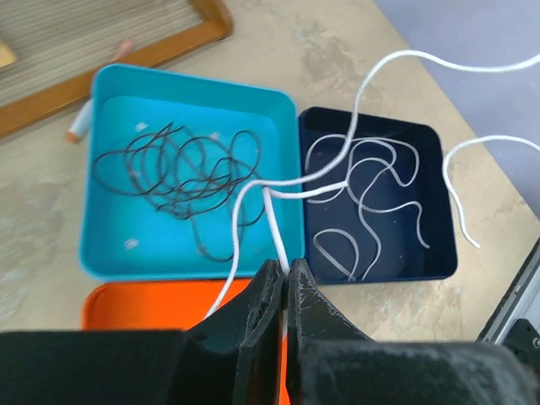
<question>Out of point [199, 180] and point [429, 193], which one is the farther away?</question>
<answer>Point [429, 193].</answer>
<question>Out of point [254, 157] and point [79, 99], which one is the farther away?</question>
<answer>Point [254, 157].</answer>
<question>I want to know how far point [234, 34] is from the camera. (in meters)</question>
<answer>0.437 m.</answer>
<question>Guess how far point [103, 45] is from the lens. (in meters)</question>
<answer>0.382 m.</answer>
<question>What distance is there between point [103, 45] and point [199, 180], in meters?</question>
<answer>0.167 m.</answer>
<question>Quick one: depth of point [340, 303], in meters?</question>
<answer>0.396 m.</answer>
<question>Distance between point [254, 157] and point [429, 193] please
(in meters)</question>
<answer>0.221 m.</answer>
